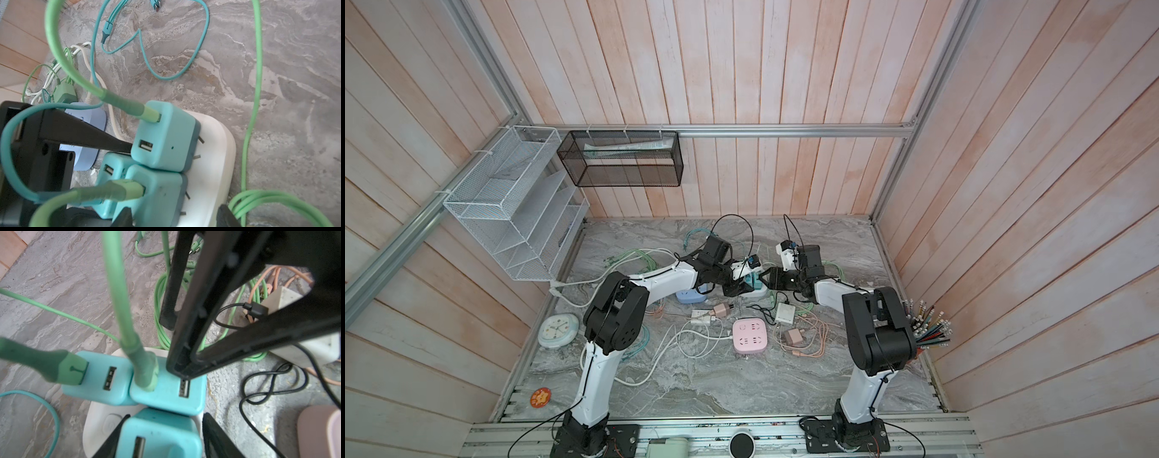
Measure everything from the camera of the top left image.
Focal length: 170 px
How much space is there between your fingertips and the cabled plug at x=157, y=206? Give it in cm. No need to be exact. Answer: 1
